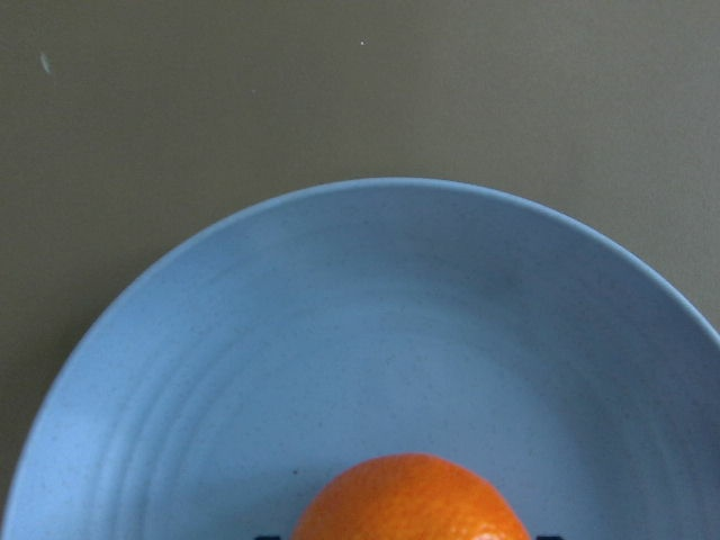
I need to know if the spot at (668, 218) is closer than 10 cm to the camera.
no

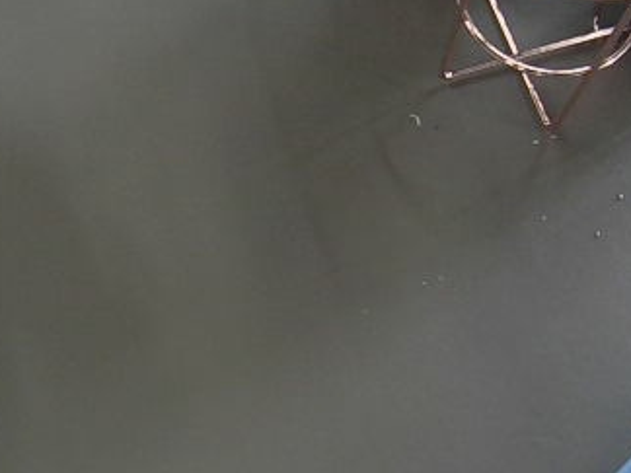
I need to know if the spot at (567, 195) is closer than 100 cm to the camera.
yes

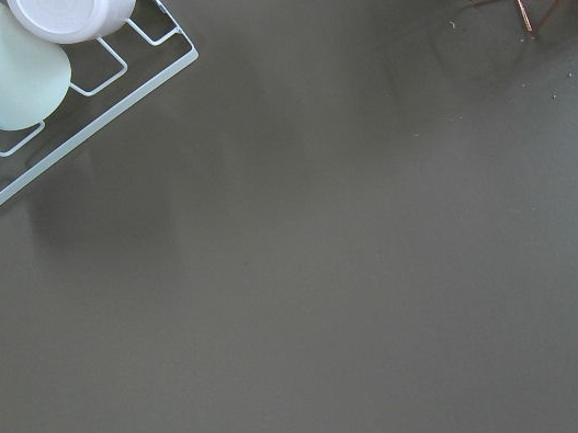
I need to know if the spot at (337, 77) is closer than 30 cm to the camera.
no

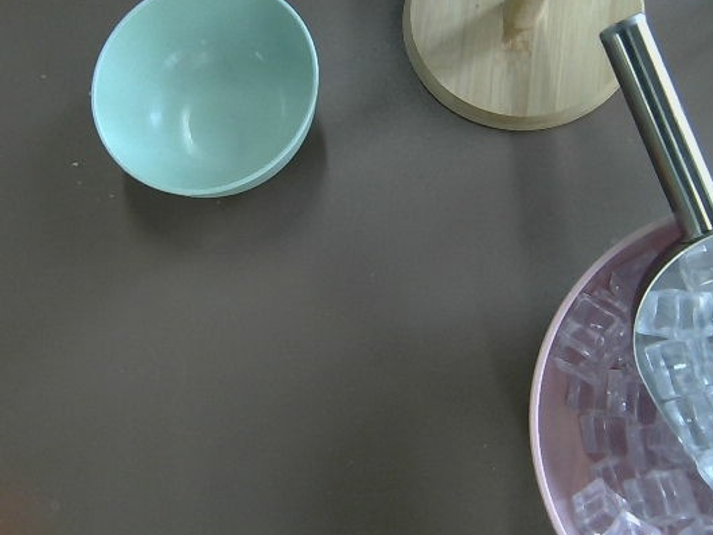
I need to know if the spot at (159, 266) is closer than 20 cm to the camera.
no

